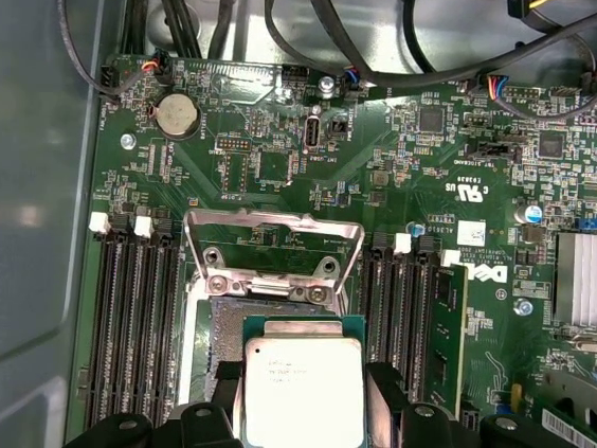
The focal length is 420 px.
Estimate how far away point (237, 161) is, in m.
0.203
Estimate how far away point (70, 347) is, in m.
0.199
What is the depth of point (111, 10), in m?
0.212
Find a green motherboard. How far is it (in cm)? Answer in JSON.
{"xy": [462, 193], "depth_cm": 20.0}
